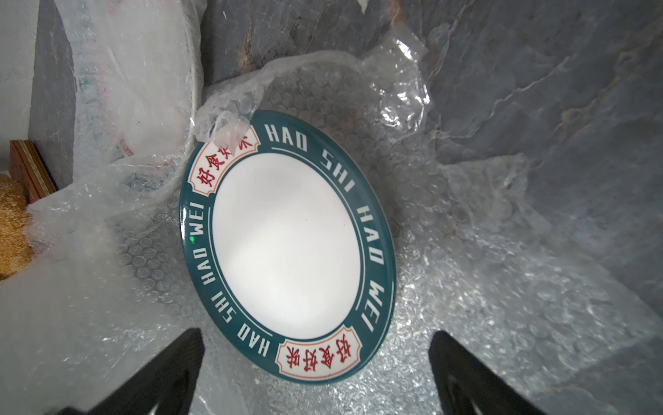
Prompt: left or right for the dinner plate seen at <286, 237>
Response: left

Prompt: The dinner plate — how far ahead of the fingertips along the approach axis? Give it in inches. Round it. Number only.
Response: 4

Prompt: How far across, left or right, is the bubble wrap sheet seen at <498, 281> from the jaws? Give it in inches. Round it. Number only. Count right as positive.
Response: +4

Prompt: Teleop check — nudging the hand 3 inches forward, would it still be short of the bubble wrap sheet seen at <498, 281>? (Y/N)
Response: N

